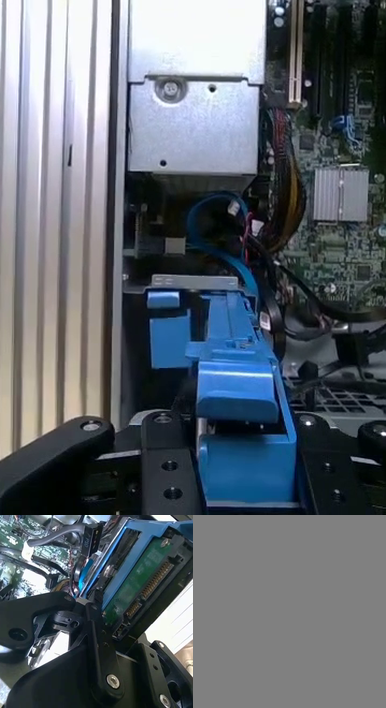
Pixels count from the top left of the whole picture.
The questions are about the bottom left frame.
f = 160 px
Depth-wise, of the spot at 134,567 and the spot at 126,680, the nearer is the spot at 126,680.
From where the picture was taken, the green circuit board at 136,578 is about 10.9 cm away.
The estimated depth of the spot at 25,661 from the camera is 6.8 cm.
The camera is separated from the spot at 113,662 by 7.3 cm.
